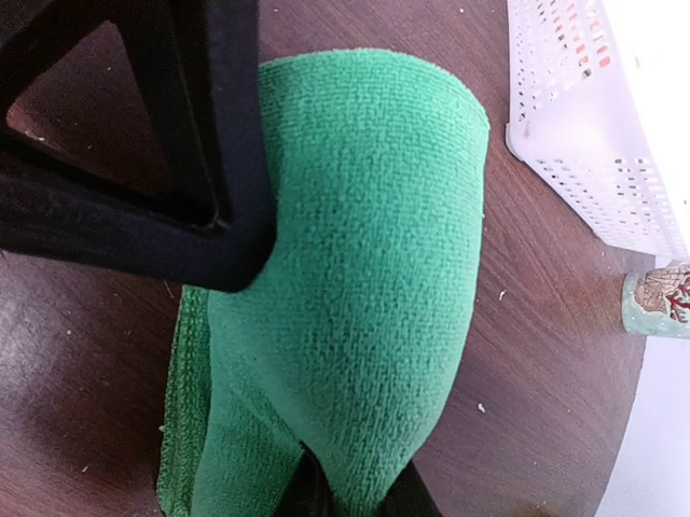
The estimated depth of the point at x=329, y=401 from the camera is 65 millimeters.
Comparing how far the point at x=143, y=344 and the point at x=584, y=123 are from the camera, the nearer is the point at x=143, y=344.
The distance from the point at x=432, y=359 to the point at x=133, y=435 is 107 millimeters.
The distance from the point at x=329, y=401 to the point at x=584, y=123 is 183 millimeters.
